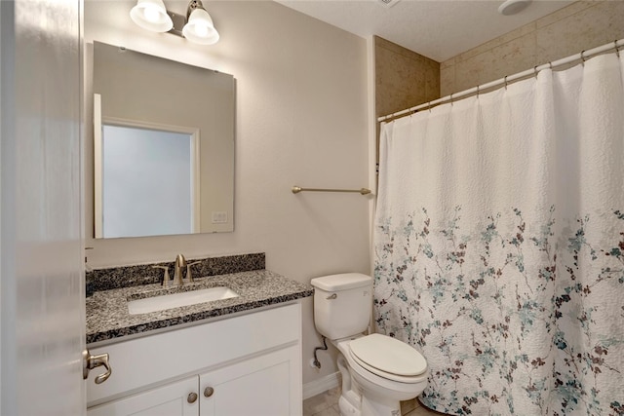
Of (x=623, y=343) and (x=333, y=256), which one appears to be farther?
(x=333, y=256)

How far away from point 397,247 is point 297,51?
1.42 metres

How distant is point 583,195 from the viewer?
1.31 metres

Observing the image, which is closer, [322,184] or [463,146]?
[463,146]

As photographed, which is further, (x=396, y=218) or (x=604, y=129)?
(x=396, y=218)

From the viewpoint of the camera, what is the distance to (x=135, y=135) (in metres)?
1.42

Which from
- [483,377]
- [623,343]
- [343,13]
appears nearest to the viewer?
[623,343]

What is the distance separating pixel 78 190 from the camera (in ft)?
1.80

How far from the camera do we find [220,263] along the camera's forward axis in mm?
1600

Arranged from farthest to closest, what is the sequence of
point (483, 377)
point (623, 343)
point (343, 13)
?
point (343, 13) → point (483, 377) → point (623, 343)

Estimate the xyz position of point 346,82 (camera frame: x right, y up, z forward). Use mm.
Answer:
(243, 881, 2123)

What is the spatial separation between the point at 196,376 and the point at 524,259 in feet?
4.94

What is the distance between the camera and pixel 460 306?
1.72 meters

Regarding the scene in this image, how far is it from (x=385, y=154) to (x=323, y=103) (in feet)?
1.82

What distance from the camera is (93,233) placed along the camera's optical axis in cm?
132

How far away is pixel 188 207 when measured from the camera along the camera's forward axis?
5.08ft

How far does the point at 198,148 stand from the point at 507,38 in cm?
225

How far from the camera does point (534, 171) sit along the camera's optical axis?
4.57 feet

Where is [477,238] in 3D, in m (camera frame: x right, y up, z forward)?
(0.90, -0.16, 1.65)

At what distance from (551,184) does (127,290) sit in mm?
1935

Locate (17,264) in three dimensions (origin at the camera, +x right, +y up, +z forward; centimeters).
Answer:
(-21, -4, 21)

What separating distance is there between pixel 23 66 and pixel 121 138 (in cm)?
134

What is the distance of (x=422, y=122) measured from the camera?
1.89m
